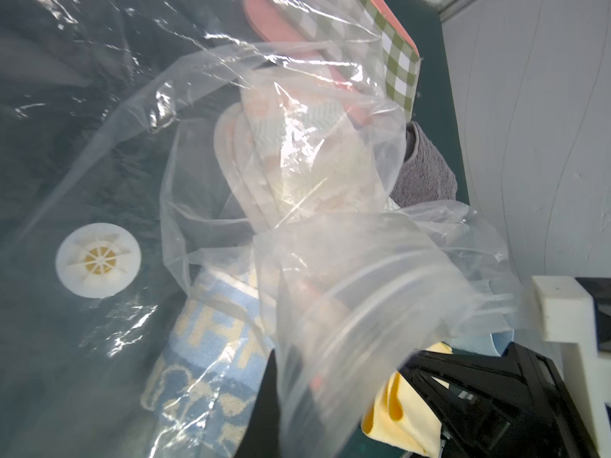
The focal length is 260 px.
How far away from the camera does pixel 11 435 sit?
153 millimetres

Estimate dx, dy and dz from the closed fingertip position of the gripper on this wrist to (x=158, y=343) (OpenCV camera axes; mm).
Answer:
(-119, 44, 116)

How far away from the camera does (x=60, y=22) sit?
6.72 inches

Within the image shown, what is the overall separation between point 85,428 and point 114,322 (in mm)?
71

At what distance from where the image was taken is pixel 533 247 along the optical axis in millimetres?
563

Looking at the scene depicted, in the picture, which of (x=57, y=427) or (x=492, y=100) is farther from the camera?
(x=492, y=100)

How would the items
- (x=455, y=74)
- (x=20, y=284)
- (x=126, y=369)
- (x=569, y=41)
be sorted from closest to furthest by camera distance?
(x=20, y=284) < (x=126, y=369) < (x=569, y=41) < (x=455, y=74)

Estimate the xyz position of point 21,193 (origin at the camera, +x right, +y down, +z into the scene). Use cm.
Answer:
(-19.4, -2.3, 15.8)

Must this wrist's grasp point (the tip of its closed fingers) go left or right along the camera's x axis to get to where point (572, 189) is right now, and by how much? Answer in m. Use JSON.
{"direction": "right", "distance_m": 0.488}

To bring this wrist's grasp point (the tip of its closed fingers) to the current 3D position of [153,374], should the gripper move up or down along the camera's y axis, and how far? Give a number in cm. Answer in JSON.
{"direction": "down", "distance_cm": 6.6}

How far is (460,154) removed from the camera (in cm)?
57.9

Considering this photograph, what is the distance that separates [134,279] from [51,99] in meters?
0.14

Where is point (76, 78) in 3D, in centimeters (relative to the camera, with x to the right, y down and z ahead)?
(-17.3, -10.7, 17.7)

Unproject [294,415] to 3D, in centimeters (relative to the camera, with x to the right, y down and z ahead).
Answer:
(-0.3, 4.4, 6.6)

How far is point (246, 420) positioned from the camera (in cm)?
21.9

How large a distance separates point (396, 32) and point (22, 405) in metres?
0.61

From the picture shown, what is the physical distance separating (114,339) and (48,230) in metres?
0.09

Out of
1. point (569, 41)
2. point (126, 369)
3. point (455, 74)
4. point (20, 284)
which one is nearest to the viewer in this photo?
point (20, 284)

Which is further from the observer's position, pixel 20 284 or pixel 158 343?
pixel 158 343

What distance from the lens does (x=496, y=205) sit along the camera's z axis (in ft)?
1.96

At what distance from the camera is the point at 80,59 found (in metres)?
0.18

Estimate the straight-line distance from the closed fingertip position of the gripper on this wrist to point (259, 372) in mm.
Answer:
157

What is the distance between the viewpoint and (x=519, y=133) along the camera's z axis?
1.803 ft

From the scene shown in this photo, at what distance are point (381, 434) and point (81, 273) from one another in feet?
1.30

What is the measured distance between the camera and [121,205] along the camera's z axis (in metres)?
0.20

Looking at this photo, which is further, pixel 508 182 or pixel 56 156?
pixel 508 182

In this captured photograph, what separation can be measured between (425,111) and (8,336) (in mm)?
607
